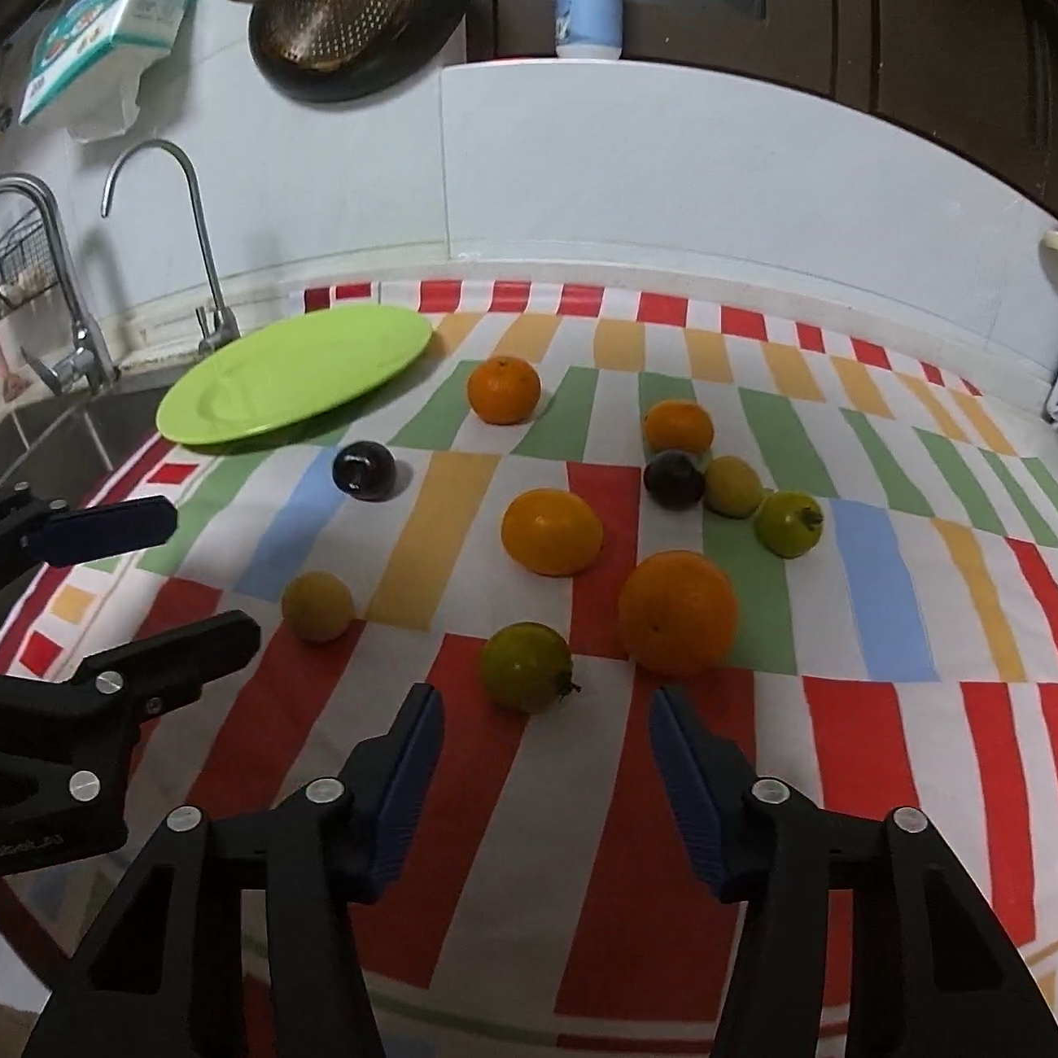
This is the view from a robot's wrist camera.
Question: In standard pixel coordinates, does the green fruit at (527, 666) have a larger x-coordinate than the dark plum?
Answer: yes

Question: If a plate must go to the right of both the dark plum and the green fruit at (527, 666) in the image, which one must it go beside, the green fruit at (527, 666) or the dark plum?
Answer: the green fruit

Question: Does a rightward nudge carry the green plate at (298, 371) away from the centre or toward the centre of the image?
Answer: toward the centre

